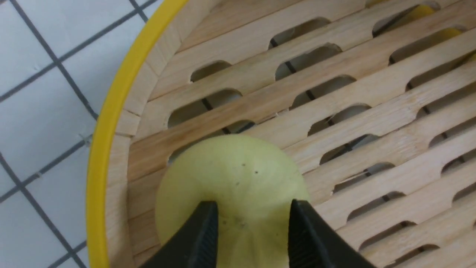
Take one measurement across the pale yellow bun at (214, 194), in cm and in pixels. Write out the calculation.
Real size ≈ 4.6 cm
Opposite edges: (164, 176), (288, 221)
Size in pixels = sqrt((288 - 164)^2 + (221 - 176)^2) = 132 px
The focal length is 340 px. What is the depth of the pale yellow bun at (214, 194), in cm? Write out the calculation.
Distance = focal length * real size / size in pixels = 340 * 4.6 / 132 = 11.8 cm
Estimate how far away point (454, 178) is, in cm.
15.1
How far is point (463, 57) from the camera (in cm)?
15.3
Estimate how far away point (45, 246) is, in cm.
15.6
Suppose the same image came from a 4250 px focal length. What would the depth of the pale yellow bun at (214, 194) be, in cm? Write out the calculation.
Distance = focal length * real size / size in pixels = 4250 * 4.6 / 132 = 148.1 cm
